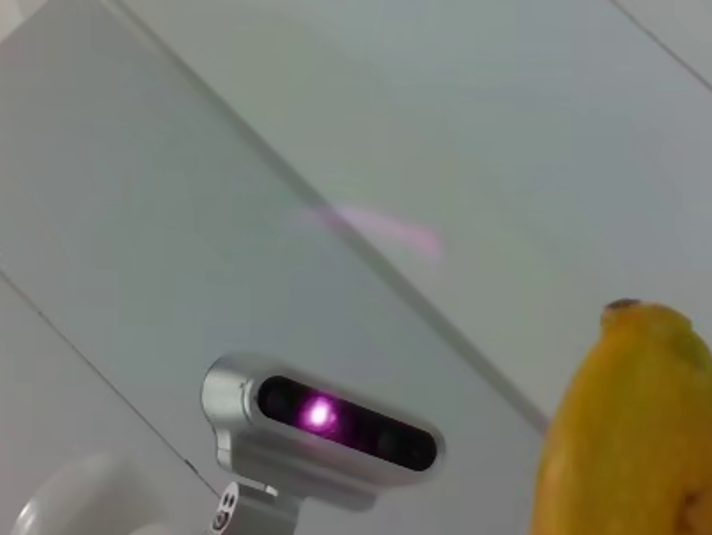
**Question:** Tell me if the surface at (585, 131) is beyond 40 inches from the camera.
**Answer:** No.

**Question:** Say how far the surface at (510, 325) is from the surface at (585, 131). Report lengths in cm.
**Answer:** 47.1 centimetres.

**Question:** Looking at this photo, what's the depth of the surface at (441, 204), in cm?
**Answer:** 113.1 centimetres.

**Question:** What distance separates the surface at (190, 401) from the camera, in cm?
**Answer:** 144.4 centimetres.

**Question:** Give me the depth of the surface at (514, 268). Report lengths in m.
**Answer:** 1.109 metres.

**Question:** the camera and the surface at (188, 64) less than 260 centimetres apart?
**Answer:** Yes.

